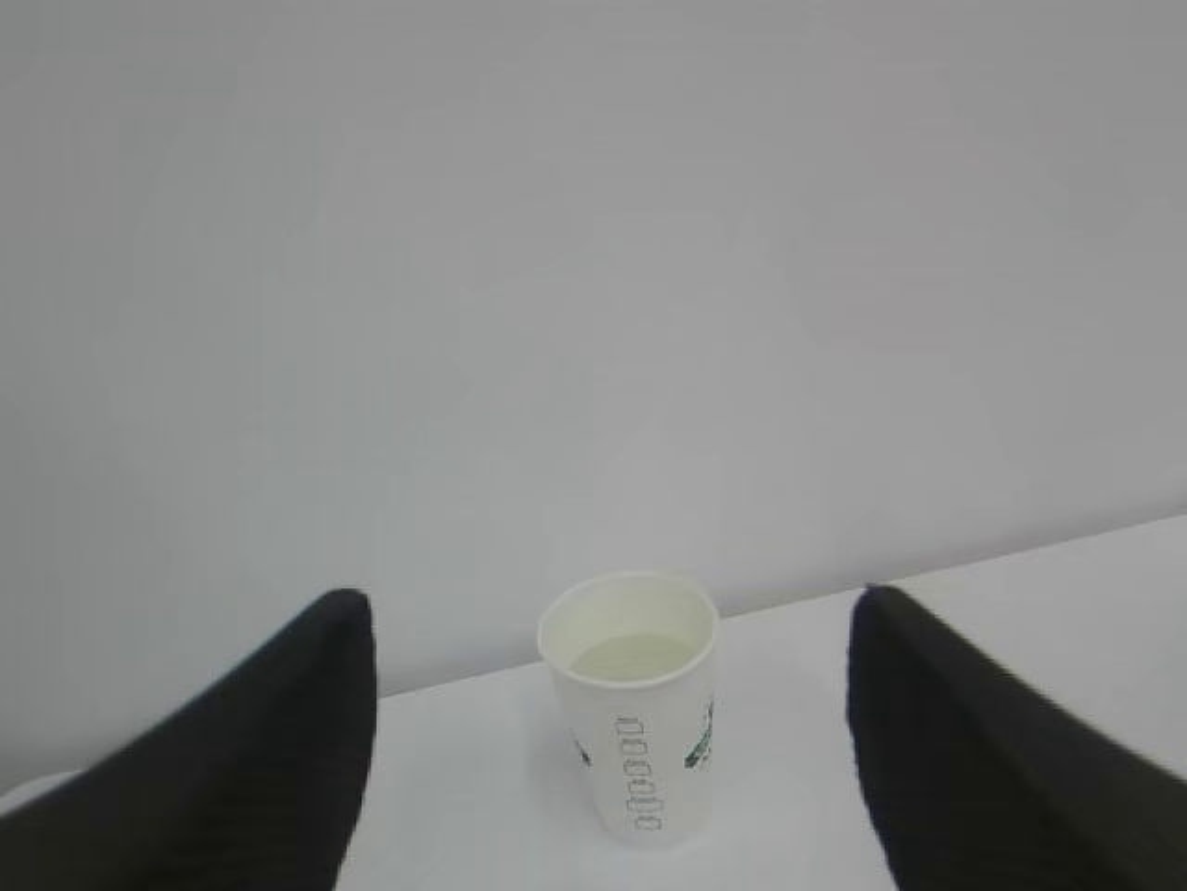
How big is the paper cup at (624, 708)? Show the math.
Real span ≈ 13.1 cm
Edge pixels: (618, 838), (631, 571)
Span in the image = sqrt((631 - 618)^2 + (838 - 571)^2) = 267 px
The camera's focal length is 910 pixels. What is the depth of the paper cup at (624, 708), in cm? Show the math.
Depth = focal length * real span / span in the image = 910 * 13.1 / 267 = 44.6 cm
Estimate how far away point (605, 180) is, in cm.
48.3
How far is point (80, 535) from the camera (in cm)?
52.7
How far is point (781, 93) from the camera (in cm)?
47.7
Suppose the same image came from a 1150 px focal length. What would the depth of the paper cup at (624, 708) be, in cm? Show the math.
Depth = focal length * real span / span in the image = 1150 * 13.1 / 267 = 56.4 cm
